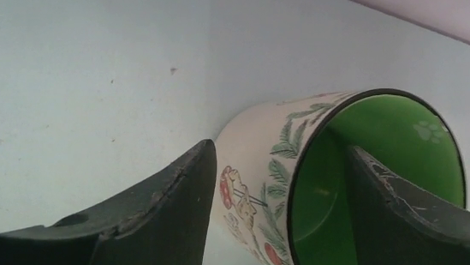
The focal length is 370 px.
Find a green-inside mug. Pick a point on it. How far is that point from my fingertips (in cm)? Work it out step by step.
Where the fingertips would meet: pixel (276, 154), depth ≈ 14.9 cm
Green-inside mug: pixel (278, 206), depth ≈ 14.6 cm
Ahead = object depth - fingertip depth = 14.6 - 14.9 = -0.3 cm
Right of the fingertips ≈ 0.1 cm
Down from the fingertips ≈ 2.0 cm
Total distance = √(ahead² + right² + down²) = √((-0.3)² + 0.1² + 2.0²) = 2.0 cm
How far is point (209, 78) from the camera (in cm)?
24.1
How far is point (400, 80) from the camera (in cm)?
34.2
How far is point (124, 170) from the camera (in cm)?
20.8
